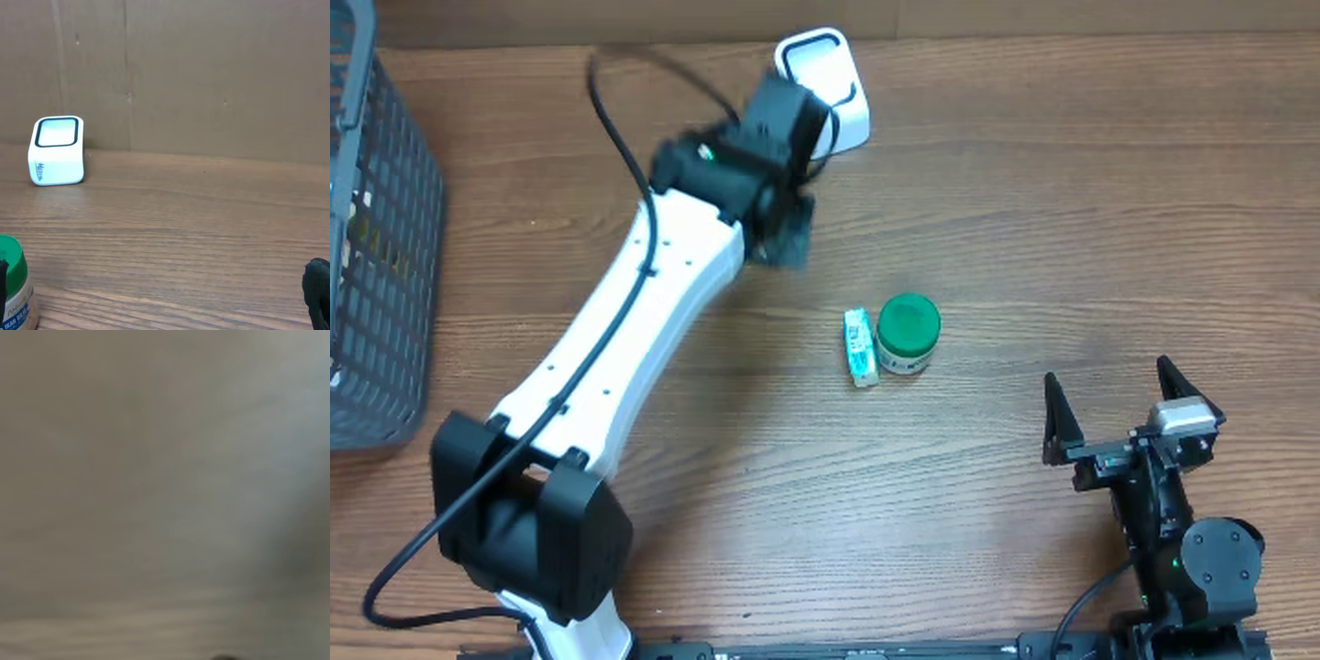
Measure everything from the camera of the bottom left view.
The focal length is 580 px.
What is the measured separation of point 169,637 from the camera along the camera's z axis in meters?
0.293

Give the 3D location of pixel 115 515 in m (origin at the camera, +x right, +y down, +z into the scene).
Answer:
(-0.022, 0.010, 0.300)

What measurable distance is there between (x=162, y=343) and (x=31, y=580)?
0.447ft

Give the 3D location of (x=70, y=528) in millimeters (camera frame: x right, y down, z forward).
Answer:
(-44, 16, 310)

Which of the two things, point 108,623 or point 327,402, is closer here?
point 327,402

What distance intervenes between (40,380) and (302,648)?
0.183 m

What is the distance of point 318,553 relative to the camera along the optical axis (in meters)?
0.261

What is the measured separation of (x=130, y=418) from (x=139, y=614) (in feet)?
0.313

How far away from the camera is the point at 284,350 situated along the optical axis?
26.1cm

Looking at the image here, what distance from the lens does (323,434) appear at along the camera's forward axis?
25.7 cm

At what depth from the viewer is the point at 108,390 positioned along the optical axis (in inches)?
11.68

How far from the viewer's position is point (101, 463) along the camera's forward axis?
0.301 meters

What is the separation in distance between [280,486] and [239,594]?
5.5 centimetres

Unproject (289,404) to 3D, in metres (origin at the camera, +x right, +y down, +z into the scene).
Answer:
(0.057, -0.041, 0.262)

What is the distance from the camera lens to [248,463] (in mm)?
272

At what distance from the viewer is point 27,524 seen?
0.319 meters

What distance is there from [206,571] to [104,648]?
0.067 metres

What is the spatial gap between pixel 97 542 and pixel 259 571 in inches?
3.25

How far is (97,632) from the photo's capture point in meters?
0.308
